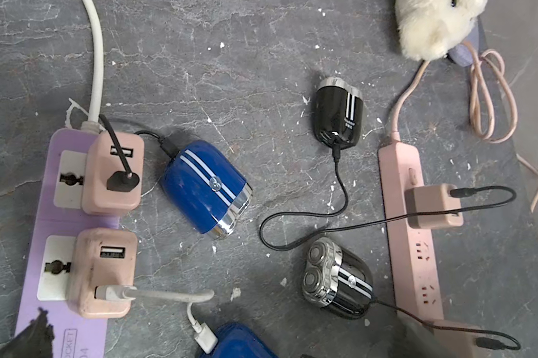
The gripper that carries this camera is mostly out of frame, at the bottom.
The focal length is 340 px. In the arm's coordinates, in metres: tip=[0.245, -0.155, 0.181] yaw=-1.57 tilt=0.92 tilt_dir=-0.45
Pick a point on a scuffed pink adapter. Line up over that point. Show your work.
Scuffed pink adapter: at (102, 270)
Going straight down, the gripper lands at: (126, 312)
Offset right in the image: about -0.014 m
Offset up in the image: about 0.018 m
Image right, in the arm's axes = (cos(yaw), sin(yaw)) = (cos(-1.57), sin(-1.57)) = (0.001, -1.000)
Image up, in the arm's axes = (-sin(yaw), cos(yaw)) = (1.000, 0.001)
Move = offset right * image right + offset up * image up = -0.014 * (0.001, -1.000) + 0.018 * (1.000, 0.001) = (0.018, 0.014) m
Goal = tip + move = (0.245, -0.155) + (0.018, 0.014) = (0.263, -0.141) m
Distance to move = sqrt(0.018^2 + 0.014^2) = 0.023 m
Lined up already (within 0.02 m)? 0.023 >= 0.02, so no
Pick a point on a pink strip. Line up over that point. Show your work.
Pink strip: at (417, 258)
Going straight down, the gripper lands at: (126, 312)
Offset right in the image: about 0.325 m
Offset up in the image: about 0.031 m
Image right, in the arm's axes = (cos(yaw), sin(yaw)) = (cos(-1.57), sin(-1.57)) = (0.001, -1.000)
Image up, in the arm's axes = (-sin(yaw), cos(yaw)) = (1.000, 0.001)
Move = offset right * image right + offset up * image up = 0.325 * (0.001, -1.000) + 0.031 * (1.000, 0.001) = (0.031, -0.325) m
Goal = tip + move = (0.245, -0.155) + (0.031, -0.325) = (0.276, -0.480) m
Distance to move = sqrt(0.031^2 + (-0.325)^2) = 0.326 m
Lined up already (within 0.02 m)? 0.326 >= 0.02, so no
